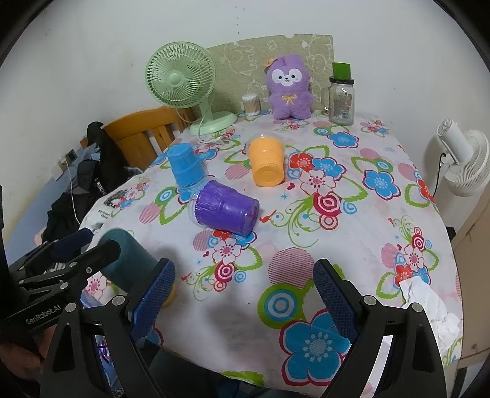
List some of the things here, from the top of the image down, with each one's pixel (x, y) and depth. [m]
green fan: [179, 74], 0.392 m
purple plush toy: [287, 77], 0.454 m
glass jar: [338, 99], 0.408 m
cotton swab container: [250, 101], 0.580 m
wooden chair: [128, 132], 0.793 m
orange cup: [265, 152], 0.309 m
blue cup: [187, 170], 0.356 m
black bag: [88, 175], 0.745 m
purple cup: [217, 205], 0.243 m

